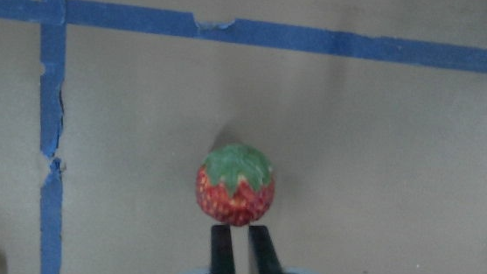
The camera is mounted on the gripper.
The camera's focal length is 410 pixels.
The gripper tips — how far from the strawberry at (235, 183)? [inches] 1.1 inches
